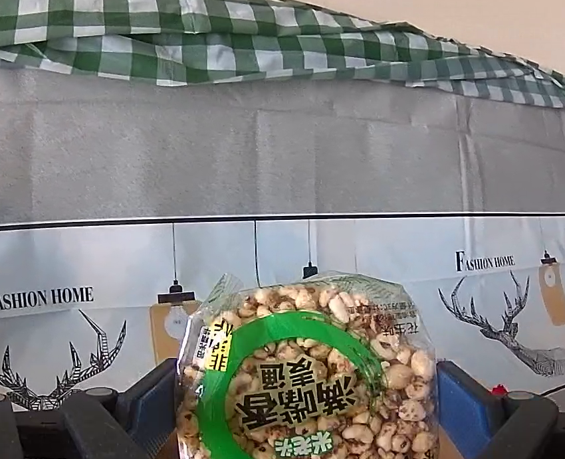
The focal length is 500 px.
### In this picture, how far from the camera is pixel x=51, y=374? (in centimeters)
Pixel x=51, y=374 sits about 46.5 centimeters away.

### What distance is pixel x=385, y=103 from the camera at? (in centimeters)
About 65.0 centimeters from the camera.

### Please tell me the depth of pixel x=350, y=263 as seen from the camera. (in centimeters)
About 62.7 centimeters.

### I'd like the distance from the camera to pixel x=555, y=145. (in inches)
32.4 inches from the camera.

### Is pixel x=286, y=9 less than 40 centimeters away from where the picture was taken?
No

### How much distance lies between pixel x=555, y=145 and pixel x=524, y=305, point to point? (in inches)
~12.9 inches

